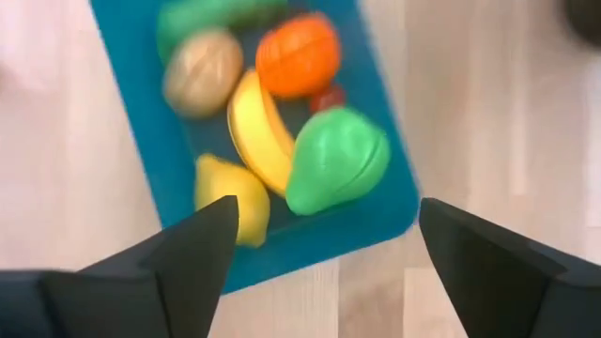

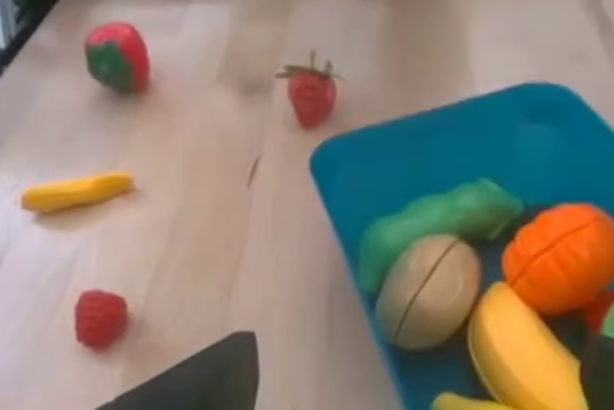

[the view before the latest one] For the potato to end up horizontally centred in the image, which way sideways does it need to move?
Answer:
right
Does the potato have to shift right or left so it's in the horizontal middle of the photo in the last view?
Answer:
left
